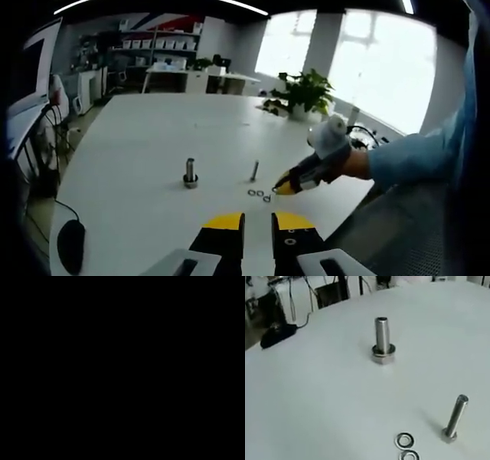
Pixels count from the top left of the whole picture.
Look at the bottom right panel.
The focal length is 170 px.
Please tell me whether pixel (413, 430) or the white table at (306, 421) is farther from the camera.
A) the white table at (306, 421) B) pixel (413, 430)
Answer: A
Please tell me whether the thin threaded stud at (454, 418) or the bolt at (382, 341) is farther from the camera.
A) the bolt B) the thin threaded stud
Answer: A
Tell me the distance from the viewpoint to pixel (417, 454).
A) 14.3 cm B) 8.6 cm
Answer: A
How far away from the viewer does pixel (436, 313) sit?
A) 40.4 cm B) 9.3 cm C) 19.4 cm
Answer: A
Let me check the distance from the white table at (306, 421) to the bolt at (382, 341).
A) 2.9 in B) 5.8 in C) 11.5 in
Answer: B
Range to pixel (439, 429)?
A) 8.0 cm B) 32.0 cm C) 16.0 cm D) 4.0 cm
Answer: C
